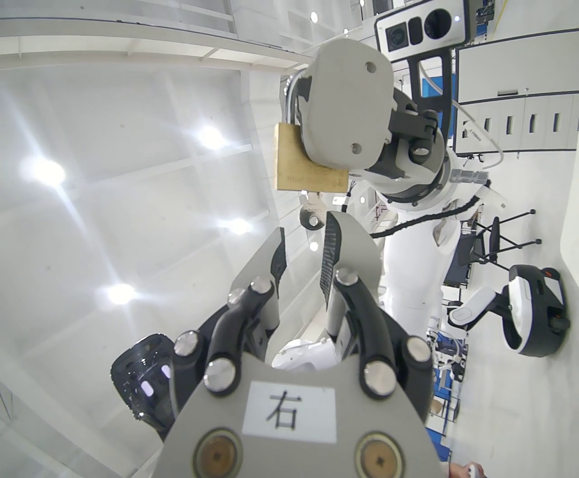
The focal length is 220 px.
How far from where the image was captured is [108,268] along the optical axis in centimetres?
295.5

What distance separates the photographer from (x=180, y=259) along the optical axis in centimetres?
354.6

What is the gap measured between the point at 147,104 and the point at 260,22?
93.84 inches

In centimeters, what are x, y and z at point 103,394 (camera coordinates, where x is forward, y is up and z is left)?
(292.6, -254.9, 289.8)

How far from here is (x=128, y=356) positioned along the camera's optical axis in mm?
516

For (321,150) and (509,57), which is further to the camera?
(509,57)

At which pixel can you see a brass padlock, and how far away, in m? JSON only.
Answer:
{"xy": [296, 163], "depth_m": 0.107}

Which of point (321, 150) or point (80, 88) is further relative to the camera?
point (80, 88)

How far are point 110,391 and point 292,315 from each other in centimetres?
348.2

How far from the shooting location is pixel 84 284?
109.48 inches

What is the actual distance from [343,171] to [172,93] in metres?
4.018

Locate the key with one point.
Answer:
(311,209)

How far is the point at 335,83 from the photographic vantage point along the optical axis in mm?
92

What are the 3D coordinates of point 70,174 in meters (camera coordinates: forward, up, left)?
(2.553, 0.679, 2.878)

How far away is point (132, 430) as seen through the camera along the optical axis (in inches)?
124.27

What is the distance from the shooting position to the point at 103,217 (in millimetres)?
2840

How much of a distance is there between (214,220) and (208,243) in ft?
1.386

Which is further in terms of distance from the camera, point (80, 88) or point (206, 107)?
point (206, 107)

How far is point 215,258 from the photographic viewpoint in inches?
153.18
